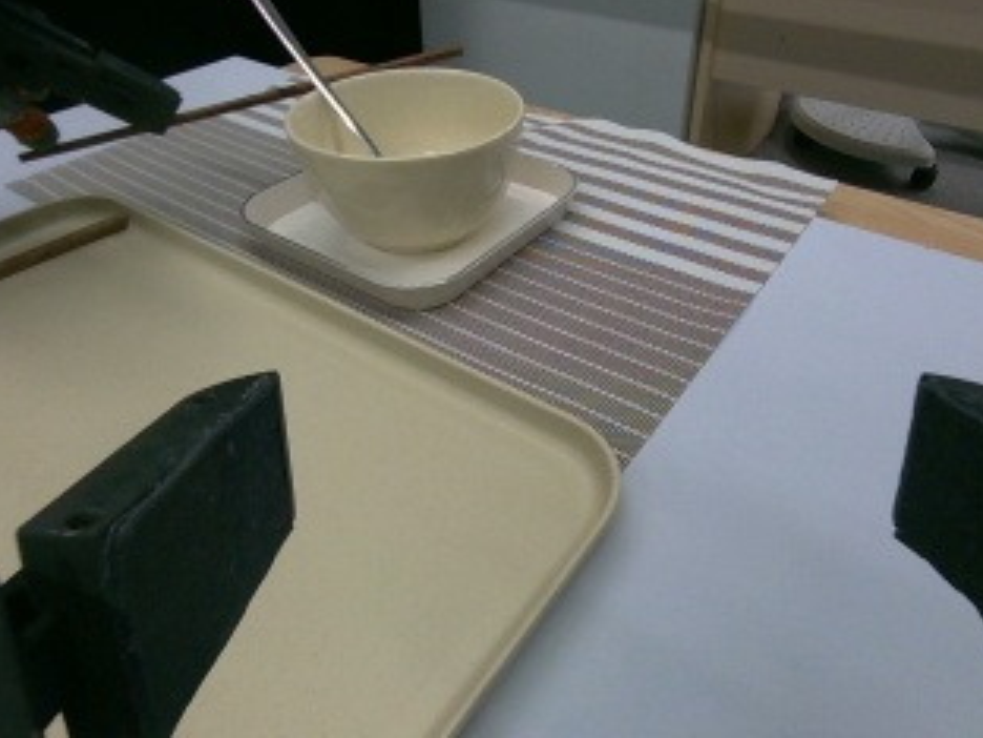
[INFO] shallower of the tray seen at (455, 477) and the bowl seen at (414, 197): tray
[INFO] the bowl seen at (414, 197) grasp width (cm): 10.0
